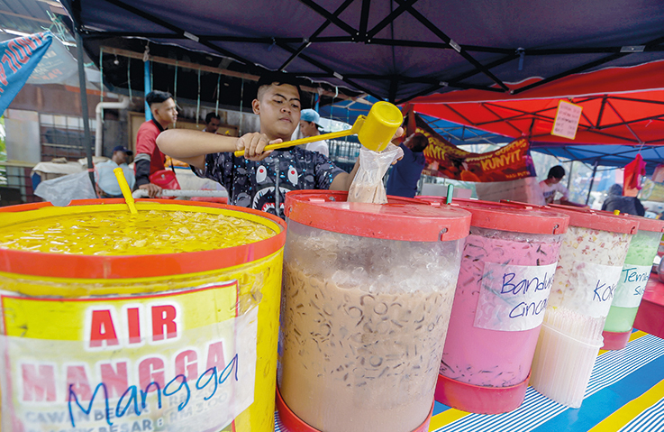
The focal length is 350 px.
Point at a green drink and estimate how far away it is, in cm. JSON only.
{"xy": [633, 278], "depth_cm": 98.2}
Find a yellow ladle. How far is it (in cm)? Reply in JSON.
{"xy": [362, 126], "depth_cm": 70.7}
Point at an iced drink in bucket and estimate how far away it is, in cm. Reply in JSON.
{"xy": [498, 305], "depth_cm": 66.6}
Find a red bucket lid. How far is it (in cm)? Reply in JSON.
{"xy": [376, 217], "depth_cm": 50.8}
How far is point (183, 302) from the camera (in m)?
0.39
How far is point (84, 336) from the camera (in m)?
0.37
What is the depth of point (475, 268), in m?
0.68
